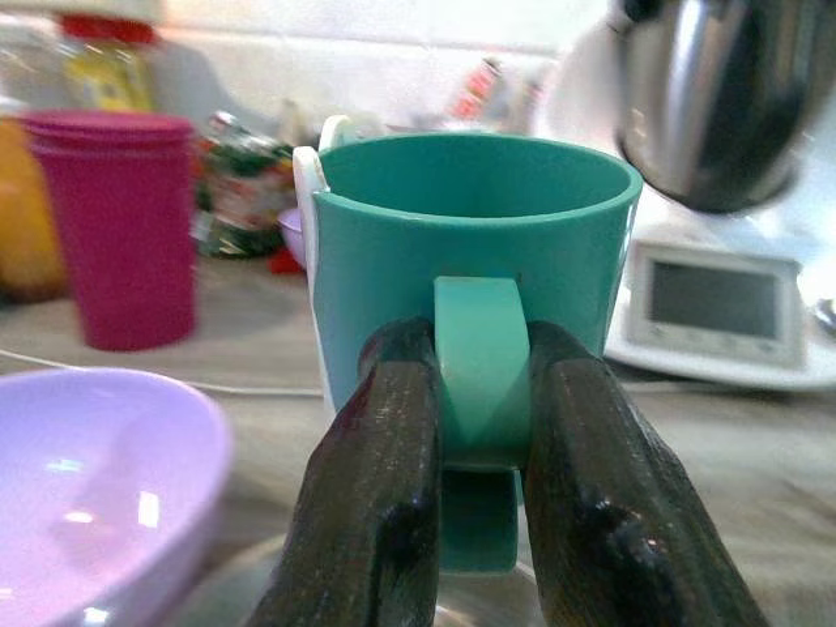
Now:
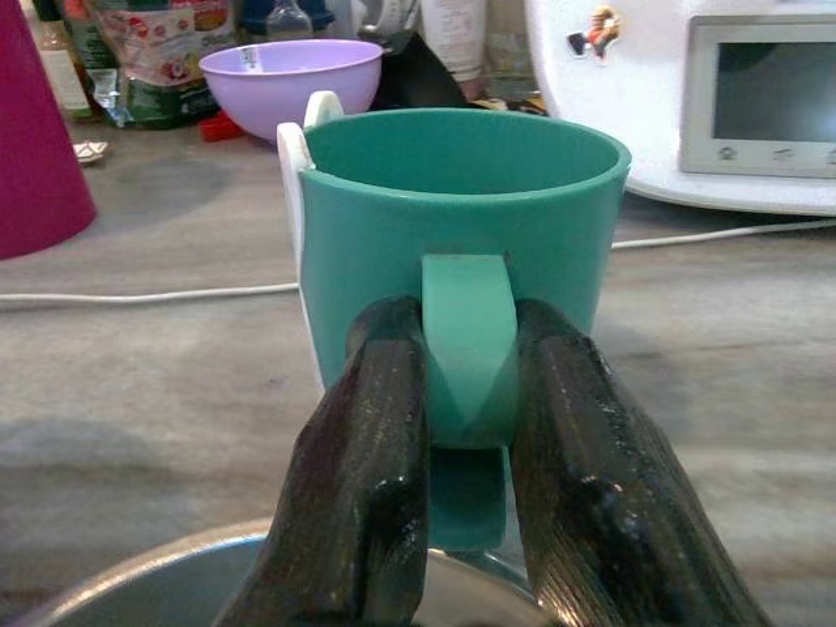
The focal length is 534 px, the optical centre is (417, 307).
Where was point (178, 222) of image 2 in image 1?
[259, 337]
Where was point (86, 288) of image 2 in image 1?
[200, 378]
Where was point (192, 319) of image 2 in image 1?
[281, 408]
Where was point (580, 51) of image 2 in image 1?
hidden
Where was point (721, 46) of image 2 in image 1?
[653, 261]
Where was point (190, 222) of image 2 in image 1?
[267, 338]
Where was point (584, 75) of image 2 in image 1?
hidden
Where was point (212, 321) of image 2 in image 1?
[295, 411]
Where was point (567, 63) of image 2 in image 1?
hidden
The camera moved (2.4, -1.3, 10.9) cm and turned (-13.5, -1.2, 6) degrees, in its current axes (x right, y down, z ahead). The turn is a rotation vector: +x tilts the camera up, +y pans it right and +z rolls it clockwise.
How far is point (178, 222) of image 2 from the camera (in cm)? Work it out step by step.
In image 1: (259, 337)
Lens distortion: small
Without the rotation = (259, 337) rotated by (13.5, 1.2, -6) degrees = (267, 227)
Shift in x = 267 - 178 = 89 px
Pixels from centre = 267 - 417 = -150 px
Depth = (focal length * move right - pixels from centre * move ahead) / shift = (534 * 2.4 - (-150) * 10.9) / 89 = (1281.6 - (-1635)) / 89 = 2916.6 / 89 = 32.8 cm
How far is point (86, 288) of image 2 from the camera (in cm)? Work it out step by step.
In image 1: (200, 378)
Lens distortion: small
Without the rotation = (200, 378) rotated by (13.5, 1.2, -6) degrees = (217, 273)
Shift in x = 217 - 86 = 131 px
Pixels from centre = 217 - 417 = -200 px
Depth = (focal length * move right - pixels from centre * move ahead) / shift = (534 * 2.4 - (-200) * 10.9) / 131 = (1281.6 - (-2180)) / 131 = 3461.6 / 131 = 26.4 cm
